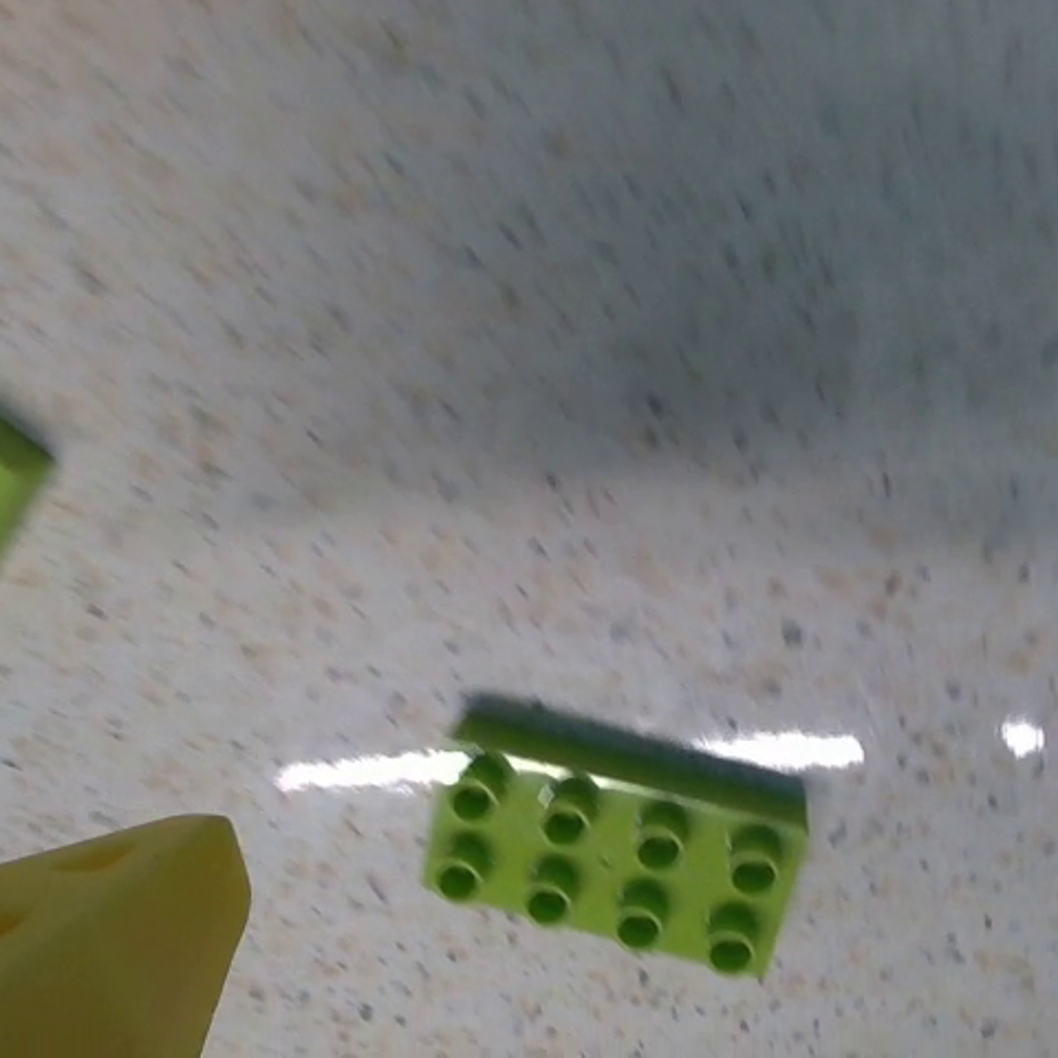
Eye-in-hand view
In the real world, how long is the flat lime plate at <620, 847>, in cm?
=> Around 6.1 centimeters long.
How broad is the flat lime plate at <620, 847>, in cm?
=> 3.4 centimeters or so.
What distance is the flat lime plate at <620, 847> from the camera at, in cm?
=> It's about 14.8 centimeters away.
